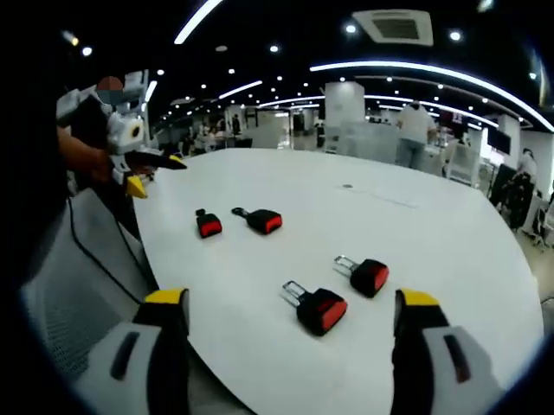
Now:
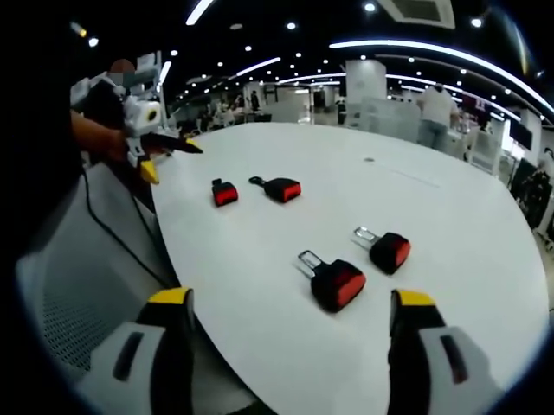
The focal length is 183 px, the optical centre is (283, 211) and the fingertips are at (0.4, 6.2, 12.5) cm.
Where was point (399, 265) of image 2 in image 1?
[378, 289]
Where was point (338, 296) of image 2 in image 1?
[323, 321]
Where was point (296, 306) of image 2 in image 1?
[283, 333]
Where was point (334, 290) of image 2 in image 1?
[319, 316]
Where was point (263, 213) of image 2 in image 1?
[246, 246]
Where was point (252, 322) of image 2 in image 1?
[243, 349]
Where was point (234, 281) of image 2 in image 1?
[223, 311]
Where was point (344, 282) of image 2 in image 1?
[328, 308]
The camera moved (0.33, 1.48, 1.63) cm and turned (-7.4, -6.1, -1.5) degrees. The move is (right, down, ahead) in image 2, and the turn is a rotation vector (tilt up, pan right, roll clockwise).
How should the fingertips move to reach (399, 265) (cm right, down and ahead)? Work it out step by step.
Match in image 1: (378, 289)
Lens distortion: too large to triangulate
Depth by eye ≈ 19.3 cm
Right of the camera ≈ 14.8 cm
Down from the camera ≈ 6.9 cm
From the fingertips = (right, down, depth) - fingertips = (14.8, 6.9, 19.3) - (0.4, 6.2, 12.5) = (14.4, 0.7, 6.8) cm
Between the fingers? no
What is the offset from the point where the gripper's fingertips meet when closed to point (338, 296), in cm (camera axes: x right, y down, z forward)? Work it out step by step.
Match in image 1: (323, 321)
Lens distortion: too large to triangulate
Depth by eye ≈ 16.0 cm
Right of the camera ≈ 5.4 cm
Down from the camera ≈ 8.3 cm
From the fingertips = (right, down, depth) - fingertips = (5.4, 8.3, 16.0) - (0.4, 6.2, 12.5) = (5.0, 2.1, 3.5) cm
Between the fingers? no
